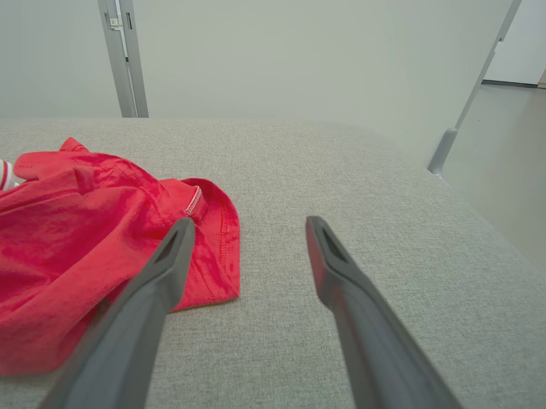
Prompt: Estimate the real-world distance between the metal post at (119,56) and the spot at (92,115). (Unit: inches) Digits only.
Response: 7

Prompt: Tell me the distance from the viewpoint to the spot at (138,101). (Unit: inches) Digits only.
Response: 29

Prompt: From the camera's point of view, which is nearer: the metal post at (119,56) or the spot at (517,381)?
Response: spot at (517,381)

Prompt: Give the depth of the spot at (157,87) relative to the camera. (Unit: inches) Digits only.
Response: 29

